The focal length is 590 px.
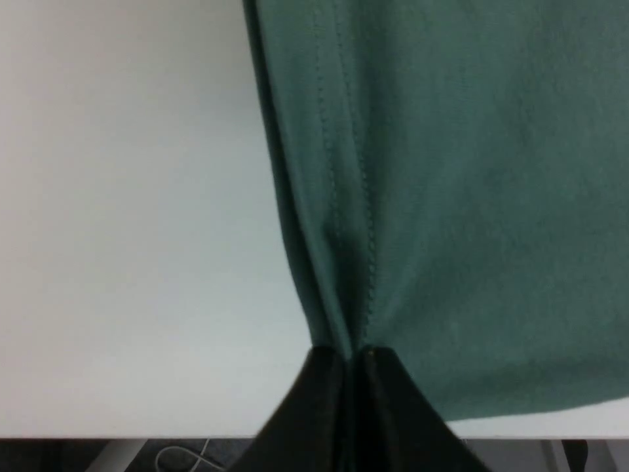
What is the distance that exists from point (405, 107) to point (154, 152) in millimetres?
95

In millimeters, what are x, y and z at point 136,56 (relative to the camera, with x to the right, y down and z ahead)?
(-60, -61, 206)

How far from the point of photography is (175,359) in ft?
0.79

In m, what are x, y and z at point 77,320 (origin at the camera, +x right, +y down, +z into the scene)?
(-0.096, 0.034, 0.246)

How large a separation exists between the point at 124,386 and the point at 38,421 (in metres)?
0.05

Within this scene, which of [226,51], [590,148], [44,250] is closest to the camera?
[590,148]

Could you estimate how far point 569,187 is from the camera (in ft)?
0.57

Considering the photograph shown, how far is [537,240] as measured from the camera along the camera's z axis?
17.5 centimetres

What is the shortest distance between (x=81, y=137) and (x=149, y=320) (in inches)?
2.93

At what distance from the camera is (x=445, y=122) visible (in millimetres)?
170

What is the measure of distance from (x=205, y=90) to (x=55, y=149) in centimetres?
6.4

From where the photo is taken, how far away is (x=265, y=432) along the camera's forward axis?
0.08m

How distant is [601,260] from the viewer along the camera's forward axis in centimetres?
17.3

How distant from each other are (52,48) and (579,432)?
0.23 m

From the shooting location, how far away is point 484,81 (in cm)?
16.7

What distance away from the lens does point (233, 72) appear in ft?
0.66

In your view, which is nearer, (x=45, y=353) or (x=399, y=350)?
(x=399, y=350)

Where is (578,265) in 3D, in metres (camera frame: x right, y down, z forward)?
(0.079, 0.009, 0.174)

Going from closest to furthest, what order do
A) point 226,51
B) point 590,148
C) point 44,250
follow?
point 590,148 → point 226,51 → point 44,250

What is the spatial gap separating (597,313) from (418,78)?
0.290 feet

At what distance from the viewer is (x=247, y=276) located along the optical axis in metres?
0.22

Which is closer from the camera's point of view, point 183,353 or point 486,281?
point 486,281

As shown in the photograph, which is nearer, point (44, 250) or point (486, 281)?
point (486, 281)
